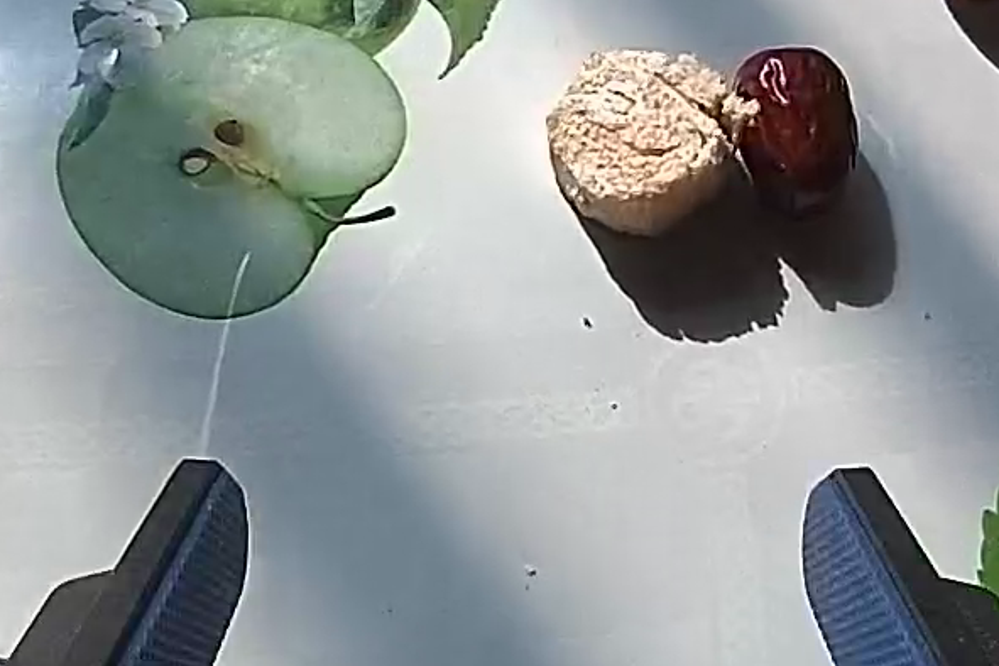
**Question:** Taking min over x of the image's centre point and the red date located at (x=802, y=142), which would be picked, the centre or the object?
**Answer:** The centre.

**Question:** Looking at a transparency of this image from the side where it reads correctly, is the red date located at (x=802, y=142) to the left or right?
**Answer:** Right.

